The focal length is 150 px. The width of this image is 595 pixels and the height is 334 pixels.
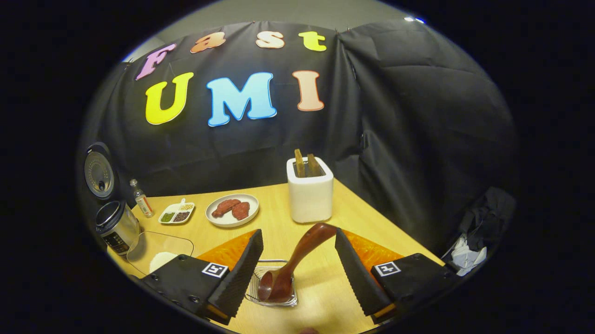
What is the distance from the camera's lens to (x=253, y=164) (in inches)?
30.68

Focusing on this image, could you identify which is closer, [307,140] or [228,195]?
[228,195]

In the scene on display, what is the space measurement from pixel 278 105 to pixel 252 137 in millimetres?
234

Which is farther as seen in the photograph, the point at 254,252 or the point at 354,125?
the point at 354,125

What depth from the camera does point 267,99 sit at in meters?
0.699

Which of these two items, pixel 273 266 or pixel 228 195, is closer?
pixel 273 266

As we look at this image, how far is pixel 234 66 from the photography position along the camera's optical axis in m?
0.576

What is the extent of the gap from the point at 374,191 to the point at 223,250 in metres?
0.863

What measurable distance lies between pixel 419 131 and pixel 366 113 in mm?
364

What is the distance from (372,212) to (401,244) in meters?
0.172

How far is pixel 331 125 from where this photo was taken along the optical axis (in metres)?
0.837

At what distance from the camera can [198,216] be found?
45.8cm

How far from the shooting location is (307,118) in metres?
0.790

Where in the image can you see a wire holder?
[274, 301]

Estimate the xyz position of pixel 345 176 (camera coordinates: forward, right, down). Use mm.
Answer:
(902, 294, 51)

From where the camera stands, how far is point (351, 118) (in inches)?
32.13

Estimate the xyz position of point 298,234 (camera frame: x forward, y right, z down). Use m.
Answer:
(0.374, 0.000, 0.203)

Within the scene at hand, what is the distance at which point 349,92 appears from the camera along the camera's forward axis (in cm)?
77.0
